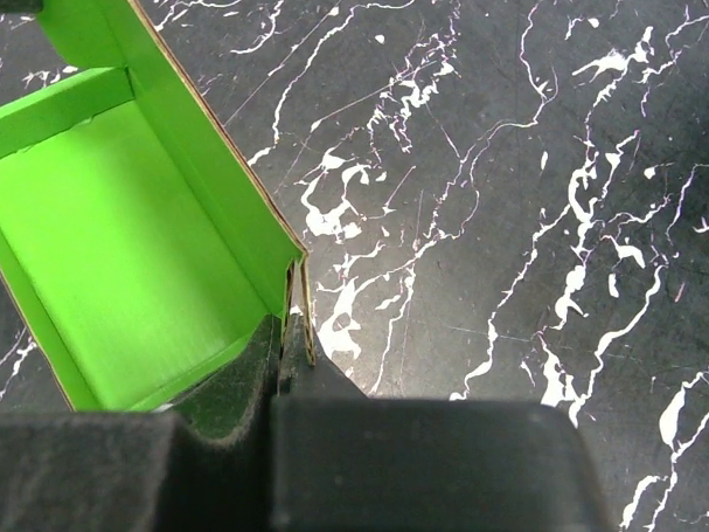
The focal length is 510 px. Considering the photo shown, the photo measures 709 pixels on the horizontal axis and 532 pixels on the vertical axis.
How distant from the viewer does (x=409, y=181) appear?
0.790ft

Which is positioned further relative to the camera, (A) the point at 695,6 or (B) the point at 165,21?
(A) the point at 695,6

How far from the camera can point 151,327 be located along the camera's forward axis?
19.5 centimetres

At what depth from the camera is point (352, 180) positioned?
234mm

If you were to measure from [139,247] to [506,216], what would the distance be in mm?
168

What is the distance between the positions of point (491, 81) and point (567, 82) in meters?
0.044

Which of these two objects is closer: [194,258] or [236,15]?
[194,258]

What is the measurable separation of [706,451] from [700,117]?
174 millimetres

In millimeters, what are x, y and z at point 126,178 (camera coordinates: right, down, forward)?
(-97, -37, 207)

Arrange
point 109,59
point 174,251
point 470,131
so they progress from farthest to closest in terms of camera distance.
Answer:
point 470,131 > point 174,251 > point 109,59

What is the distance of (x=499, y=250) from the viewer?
243 millimetres

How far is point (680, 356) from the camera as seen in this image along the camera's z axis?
0.251m

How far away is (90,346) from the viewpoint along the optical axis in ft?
0.617

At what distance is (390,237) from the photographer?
0.761 ft

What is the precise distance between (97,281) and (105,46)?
3.47 inches

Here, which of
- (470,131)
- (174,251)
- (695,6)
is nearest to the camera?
(174,251)

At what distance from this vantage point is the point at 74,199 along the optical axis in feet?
0.653

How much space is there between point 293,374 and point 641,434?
0.207 metres

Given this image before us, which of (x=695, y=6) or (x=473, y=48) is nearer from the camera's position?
(x=473, y=48)

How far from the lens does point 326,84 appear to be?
0.243 meters

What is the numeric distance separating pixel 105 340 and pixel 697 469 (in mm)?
263

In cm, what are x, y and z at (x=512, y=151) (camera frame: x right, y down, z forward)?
(7.7, -5.7, 25.8)

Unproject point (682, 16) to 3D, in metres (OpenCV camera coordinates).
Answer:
(0.188, -0.143, 0.306)
